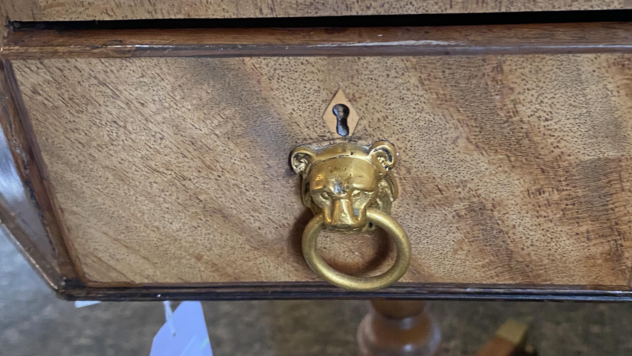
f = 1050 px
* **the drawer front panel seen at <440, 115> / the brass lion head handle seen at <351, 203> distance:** 5 cm
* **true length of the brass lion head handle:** 6 cm
